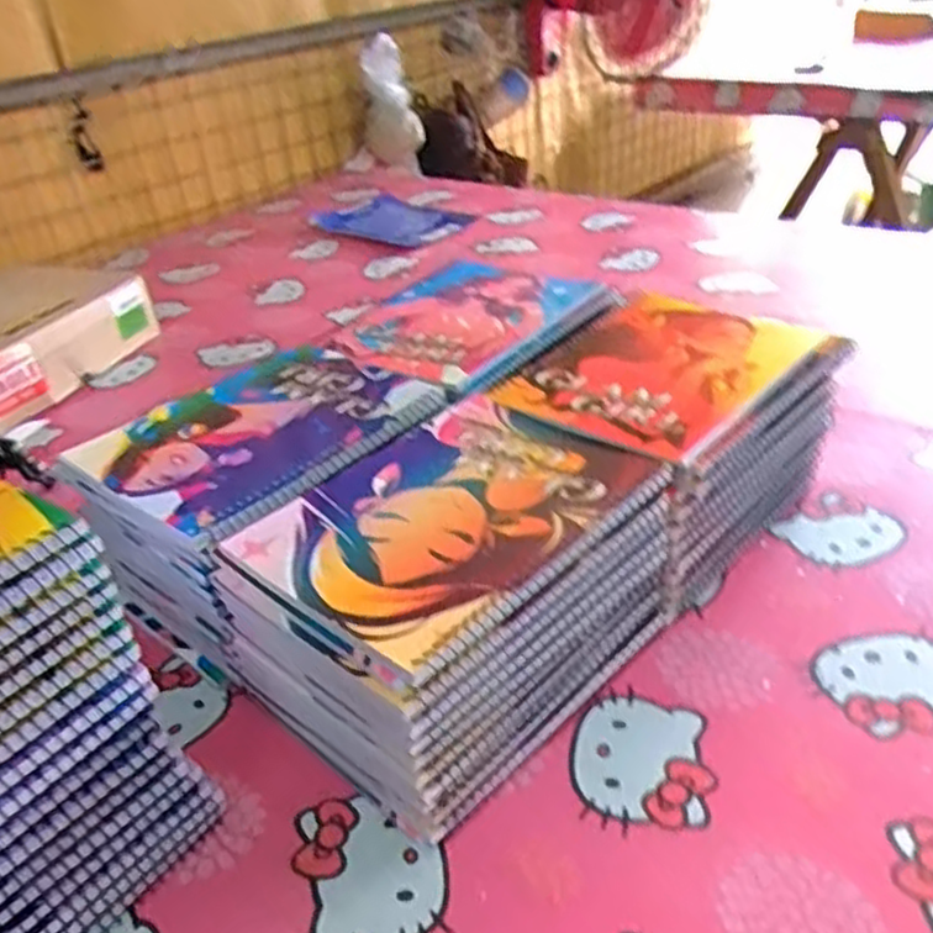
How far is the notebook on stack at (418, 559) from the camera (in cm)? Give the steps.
Endpoints: (221, 548), (668, 469)
Real size ≈ 24.2 cm
Apparent size = √((668 − 221)² + (548 − 469)²) = 454 px
Focal length ≈ 900 px
Depth = focal length × real size / apparent size = 900 × 24.2 / 454 = 48.0 cm
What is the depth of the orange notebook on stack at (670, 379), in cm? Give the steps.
Endpoints: (489, 397), (852, 346)
Real size ≈ 24.3 cm
Apparent size = √((852 − 489)² + (397 − 346)²) = 367 px
Depth = focal length × real size / apparent size = 900 × 24.3 / 367 = 59.6 cm
